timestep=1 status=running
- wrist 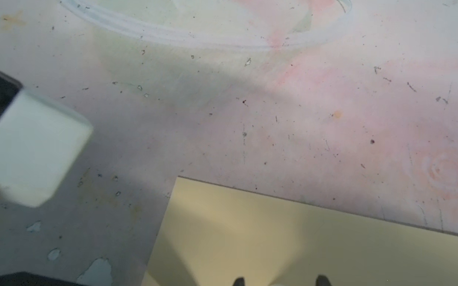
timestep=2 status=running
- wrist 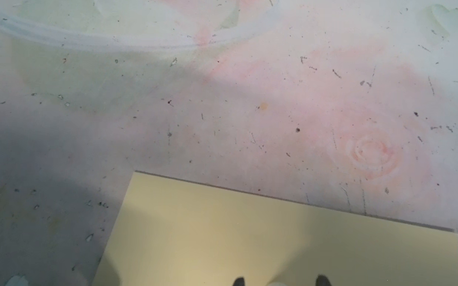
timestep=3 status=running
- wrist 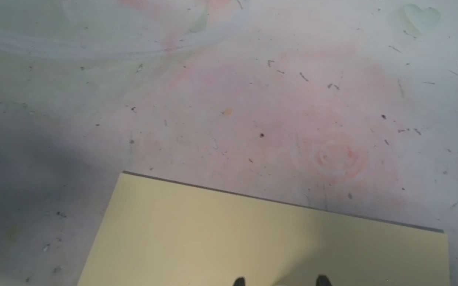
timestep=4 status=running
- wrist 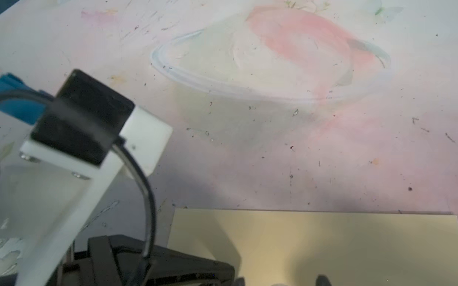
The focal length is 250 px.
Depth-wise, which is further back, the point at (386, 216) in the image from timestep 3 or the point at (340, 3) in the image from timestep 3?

The point at (340, 3) in the image from timestep 3.

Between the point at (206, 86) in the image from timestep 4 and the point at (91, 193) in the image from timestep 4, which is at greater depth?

The point at (206, 86) in the image from timestep 4.

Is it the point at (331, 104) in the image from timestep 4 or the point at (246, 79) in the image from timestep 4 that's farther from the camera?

The point at (246, 79) in the image from timestep 4.

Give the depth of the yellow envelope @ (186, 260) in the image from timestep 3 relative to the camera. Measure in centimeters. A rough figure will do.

16 cm.

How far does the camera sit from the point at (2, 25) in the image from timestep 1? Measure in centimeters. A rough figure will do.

27 cm.

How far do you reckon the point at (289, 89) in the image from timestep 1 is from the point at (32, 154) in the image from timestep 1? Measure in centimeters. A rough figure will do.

16 cm.

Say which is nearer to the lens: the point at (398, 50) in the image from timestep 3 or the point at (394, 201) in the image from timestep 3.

The point at (394, 201) in the image from timestep 3.

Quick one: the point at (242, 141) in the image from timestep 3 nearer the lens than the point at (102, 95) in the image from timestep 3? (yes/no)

Yes.

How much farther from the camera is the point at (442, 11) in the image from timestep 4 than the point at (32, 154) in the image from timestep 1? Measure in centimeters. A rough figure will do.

16 cm.

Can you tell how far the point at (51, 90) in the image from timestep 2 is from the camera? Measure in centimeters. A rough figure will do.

23 cm.

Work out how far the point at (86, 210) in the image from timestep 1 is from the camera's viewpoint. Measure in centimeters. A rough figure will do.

19 cm.

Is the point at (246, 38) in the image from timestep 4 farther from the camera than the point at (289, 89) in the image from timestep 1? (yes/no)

Yes.

